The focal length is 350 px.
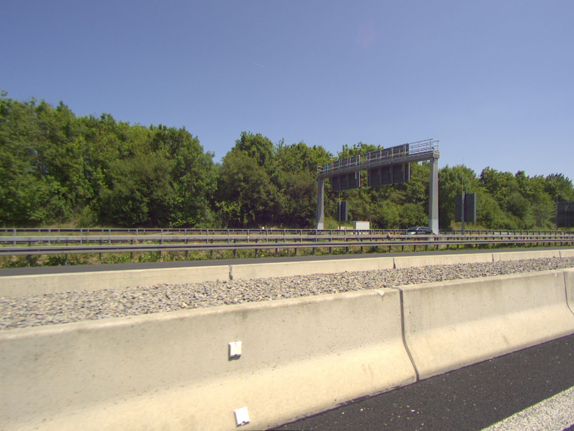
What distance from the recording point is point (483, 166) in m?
80.2

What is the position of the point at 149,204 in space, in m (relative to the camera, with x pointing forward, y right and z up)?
(36.79, -14.43, 1.11)

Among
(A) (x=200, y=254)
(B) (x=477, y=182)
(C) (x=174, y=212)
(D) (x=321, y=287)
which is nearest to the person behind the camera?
(D) (x=321, y=287)

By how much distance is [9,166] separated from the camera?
30.1 metres

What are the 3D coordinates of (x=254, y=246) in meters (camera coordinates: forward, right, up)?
(20.30, -1.86, -1.69)

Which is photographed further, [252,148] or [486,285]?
[252,148]

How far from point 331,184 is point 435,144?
48.5 ft

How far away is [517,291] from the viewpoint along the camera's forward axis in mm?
4662

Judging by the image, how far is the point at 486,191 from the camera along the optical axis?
76.6 meters

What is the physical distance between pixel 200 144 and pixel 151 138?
734cm

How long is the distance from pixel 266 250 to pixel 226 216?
20.4 meters

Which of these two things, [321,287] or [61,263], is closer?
[321,287]

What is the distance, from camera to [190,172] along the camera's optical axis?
40285 mm

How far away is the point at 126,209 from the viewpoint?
35.3 m

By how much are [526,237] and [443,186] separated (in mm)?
25729

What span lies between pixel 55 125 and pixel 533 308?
41154 mm

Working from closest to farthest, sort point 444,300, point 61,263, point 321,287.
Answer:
point 444,300
point 321,287
point 61,263

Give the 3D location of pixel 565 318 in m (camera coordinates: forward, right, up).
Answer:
(5.06, 3.93, -1.40)

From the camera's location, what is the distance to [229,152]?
4450 centimetres

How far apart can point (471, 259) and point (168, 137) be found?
42682mm

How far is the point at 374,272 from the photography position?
588 centimetres

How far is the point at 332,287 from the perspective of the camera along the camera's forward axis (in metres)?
4.39

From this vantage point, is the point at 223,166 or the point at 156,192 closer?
the point at 156,192
